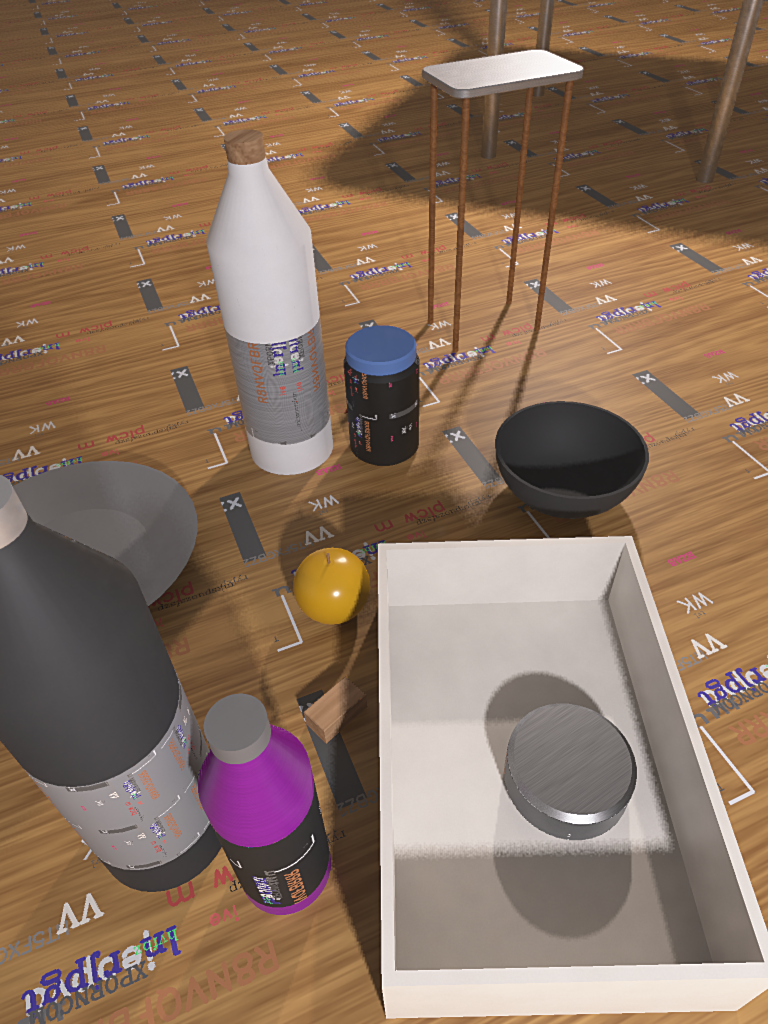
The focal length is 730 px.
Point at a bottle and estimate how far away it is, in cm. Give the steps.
Pixel: (264, 806)
Edge pixels: (207, 816), (316, 792)
Size in the image = sqrt((316 - 207)**2 + (816 - 792)**2) = 112 px
True size ~ 5.9 cm
Depth = focal length * true size / size in the image = 730 * 5.9 / 112 = 38.5 cm
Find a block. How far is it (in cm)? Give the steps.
Pixel: (335, 709)
Edge pixels: (313, 729), (358, 688)
Size in the image = sqrt((358 - 313)**2 + (729 - 688)**2) = 61 px
True size ~ 4.4 cm
Depth = focal length * true size / size in the image = 730 * 4.4 / 61 = 52.7 cm
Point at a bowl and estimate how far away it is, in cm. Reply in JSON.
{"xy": [570, 458], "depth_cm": 74.2}
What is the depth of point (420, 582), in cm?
60.3
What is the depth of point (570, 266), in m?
1.045
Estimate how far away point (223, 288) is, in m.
0.617
